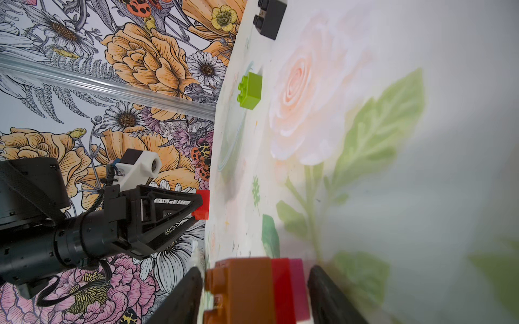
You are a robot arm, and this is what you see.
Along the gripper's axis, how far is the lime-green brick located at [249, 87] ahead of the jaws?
Approximately 18.9 cm.
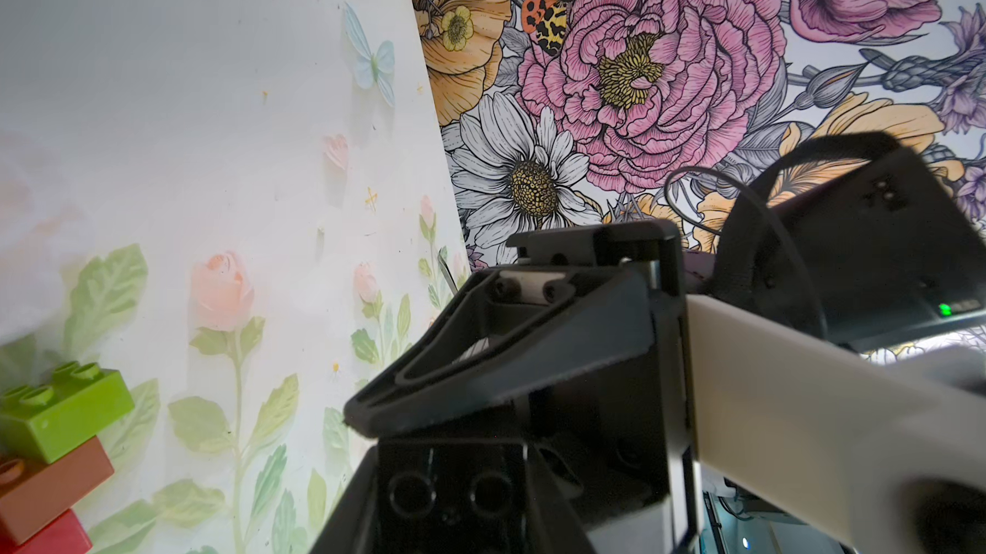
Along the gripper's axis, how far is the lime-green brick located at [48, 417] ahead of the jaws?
Approximately 4.1 cm.
